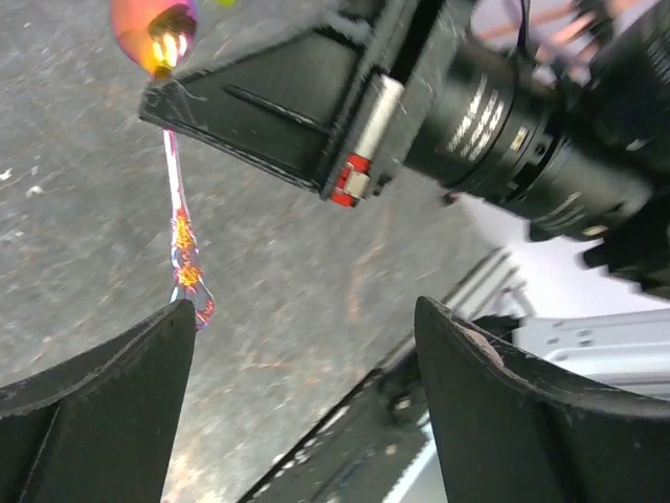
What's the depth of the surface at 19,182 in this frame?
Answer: Close to 36.5 cm.
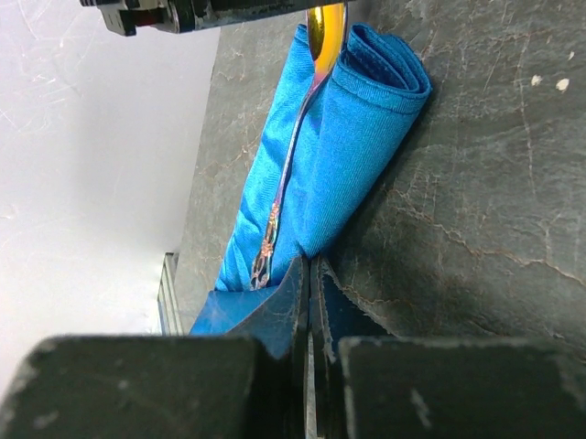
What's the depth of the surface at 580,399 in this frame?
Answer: Close to 3.0 cm.
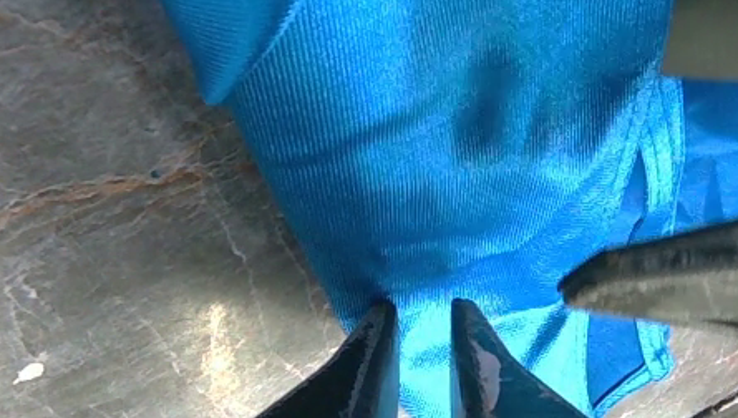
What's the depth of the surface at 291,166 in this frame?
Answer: Close to 10.0 cm.
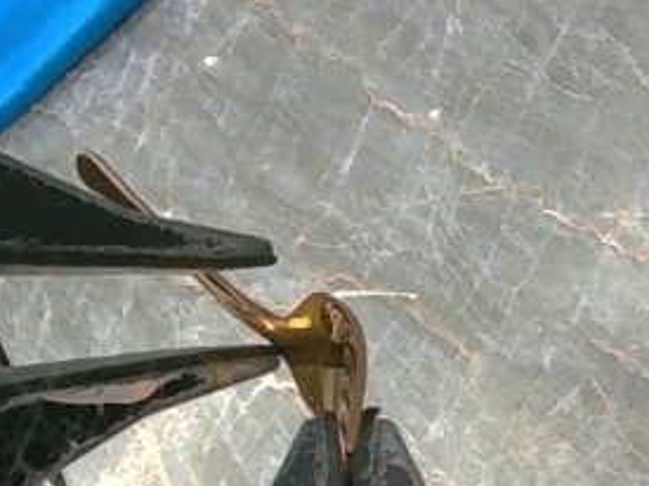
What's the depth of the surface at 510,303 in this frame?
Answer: Close to 29.1 cm.
